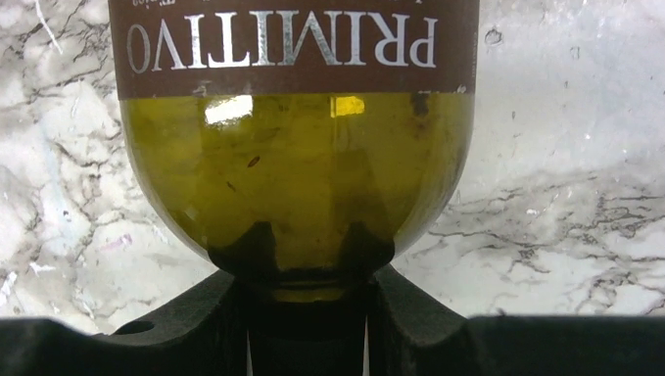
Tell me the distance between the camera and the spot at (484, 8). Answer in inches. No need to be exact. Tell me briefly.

6 inches or so.

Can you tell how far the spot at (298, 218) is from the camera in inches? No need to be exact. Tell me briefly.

3 inches or so.

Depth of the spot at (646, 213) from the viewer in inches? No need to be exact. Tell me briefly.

Close to 6 inches.

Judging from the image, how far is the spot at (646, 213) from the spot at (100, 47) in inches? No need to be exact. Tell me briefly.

Around 9 inches, point to point.

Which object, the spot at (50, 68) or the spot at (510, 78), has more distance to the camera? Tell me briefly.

It's the spot at (50, 68).

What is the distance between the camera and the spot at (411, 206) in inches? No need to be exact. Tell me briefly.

3 inches, roughly.

